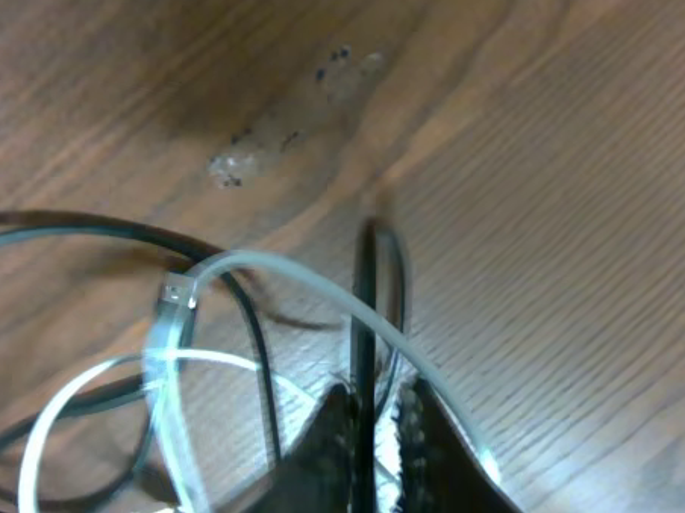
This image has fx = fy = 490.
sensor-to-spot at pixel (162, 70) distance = 192 mm
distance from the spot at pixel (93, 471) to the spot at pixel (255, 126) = 158 mm
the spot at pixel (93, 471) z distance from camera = 210 mm
